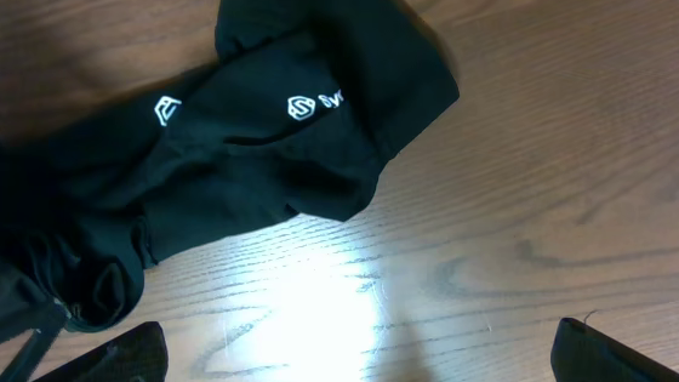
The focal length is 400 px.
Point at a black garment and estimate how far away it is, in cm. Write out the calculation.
Location: (131, 189)
Endpoints: (12, 263), (417, 30)
Size in pixels = sqrt((417 - 12)^2 + (263 - 30)^2) = 467 px
True size: about 32.1 cm
Distance from the camera = focal length * true size / size in pixels = 400 * 32.1 / 467 = 27.5 cm
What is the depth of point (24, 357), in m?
0.195
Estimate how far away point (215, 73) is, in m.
0.251
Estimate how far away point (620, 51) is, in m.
0.292
